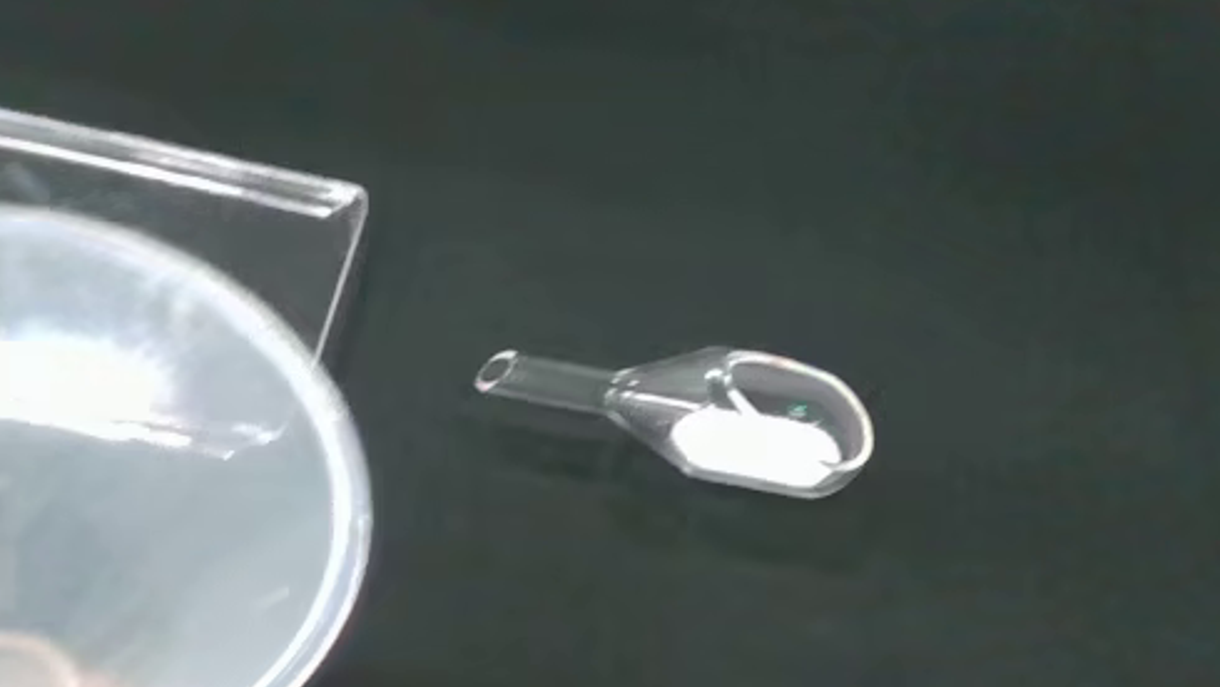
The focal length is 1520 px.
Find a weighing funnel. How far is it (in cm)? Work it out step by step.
Pixel: (735, 419)
Endpoints: (481, 368), (873, 443)
Apparent span = √((873 - 481)² + (443 - 368)²) = 399 px
Physical span ≈ 11.0 cm
Distance = focal length × physical span / apparent span = 1520 × 11.0 / 399 = 41.9 cm
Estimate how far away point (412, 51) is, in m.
0.489
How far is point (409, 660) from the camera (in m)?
0.364
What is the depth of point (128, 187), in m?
0.429
